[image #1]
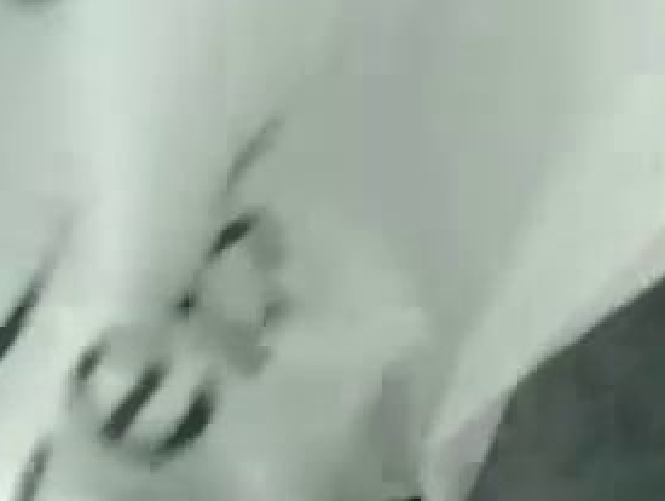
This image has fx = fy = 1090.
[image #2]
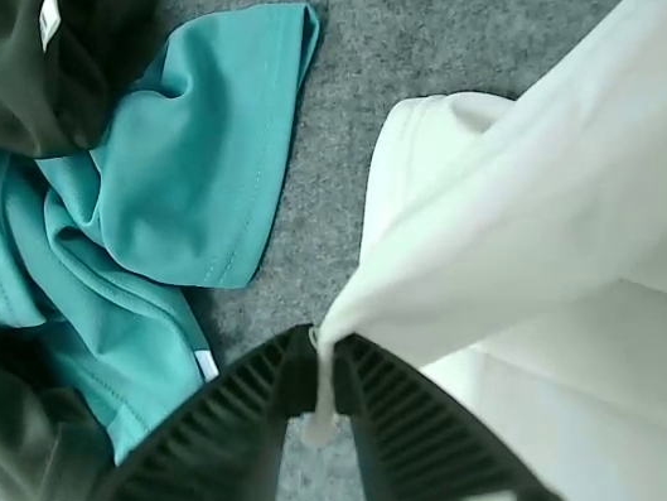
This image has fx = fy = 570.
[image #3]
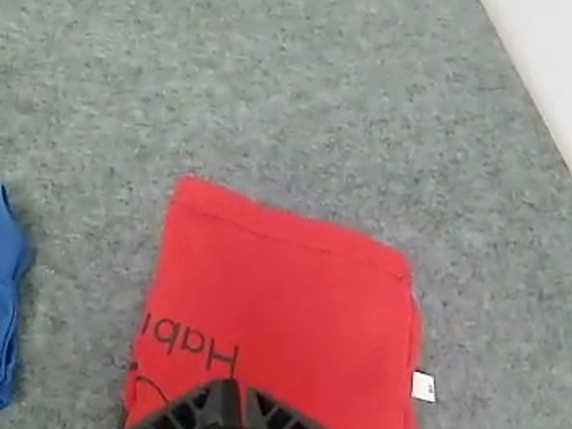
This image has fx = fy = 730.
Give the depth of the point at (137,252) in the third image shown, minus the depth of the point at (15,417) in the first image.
0.237 m

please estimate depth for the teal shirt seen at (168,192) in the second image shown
0.206 m

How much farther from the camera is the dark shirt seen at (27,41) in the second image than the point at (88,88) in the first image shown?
0.045 m

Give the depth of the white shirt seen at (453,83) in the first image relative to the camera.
0.139 m

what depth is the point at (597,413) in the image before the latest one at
0.155 m

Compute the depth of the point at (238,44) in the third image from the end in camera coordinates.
0.138 m

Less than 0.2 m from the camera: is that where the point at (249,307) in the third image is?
nope

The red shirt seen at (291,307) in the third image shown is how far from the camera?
0.385 m

